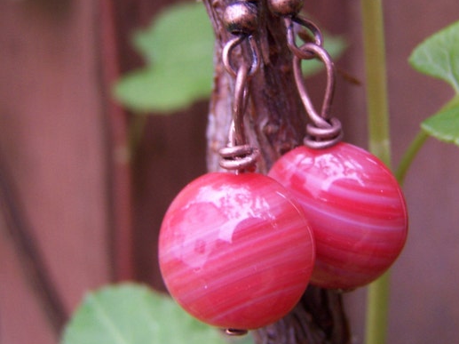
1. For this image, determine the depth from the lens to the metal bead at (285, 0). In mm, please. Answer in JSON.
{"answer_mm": 77}
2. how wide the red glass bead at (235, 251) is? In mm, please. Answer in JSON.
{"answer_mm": 14}
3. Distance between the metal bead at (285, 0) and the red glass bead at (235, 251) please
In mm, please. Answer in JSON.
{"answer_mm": 23}
